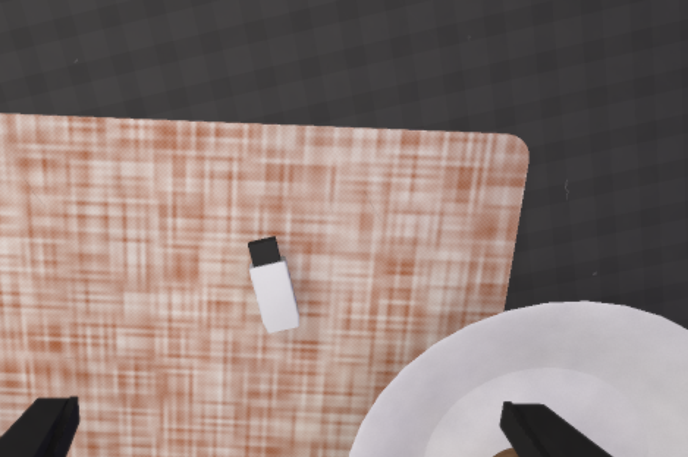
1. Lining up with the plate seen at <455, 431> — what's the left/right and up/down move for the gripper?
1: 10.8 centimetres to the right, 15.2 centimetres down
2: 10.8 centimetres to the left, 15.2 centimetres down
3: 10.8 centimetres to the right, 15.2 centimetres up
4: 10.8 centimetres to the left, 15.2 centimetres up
1: 10.8 centimetres to the right, 15.2 centimetres down
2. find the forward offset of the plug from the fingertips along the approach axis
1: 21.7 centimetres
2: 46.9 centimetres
1: 21.7 centimetres
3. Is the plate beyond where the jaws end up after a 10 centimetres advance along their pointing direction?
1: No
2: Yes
2: Yes
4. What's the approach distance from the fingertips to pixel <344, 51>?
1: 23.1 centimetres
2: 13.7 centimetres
1: 23.1 centimetres
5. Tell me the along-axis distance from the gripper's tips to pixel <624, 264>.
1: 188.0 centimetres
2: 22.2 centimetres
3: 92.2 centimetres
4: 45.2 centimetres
2: 22.2 centimetres
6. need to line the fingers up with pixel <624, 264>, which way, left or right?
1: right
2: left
1: right
